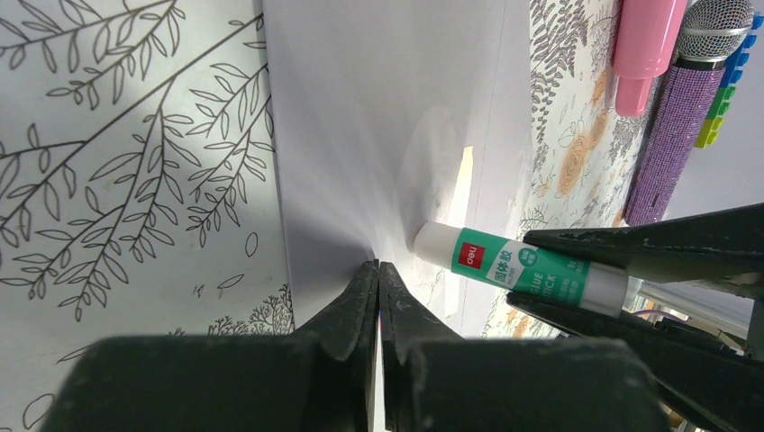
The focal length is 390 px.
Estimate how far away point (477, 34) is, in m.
0.15
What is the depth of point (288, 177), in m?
0.11
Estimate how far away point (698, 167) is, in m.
0.60
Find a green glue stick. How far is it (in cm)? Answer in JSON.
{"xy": [500, 261], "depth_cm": 14.4}
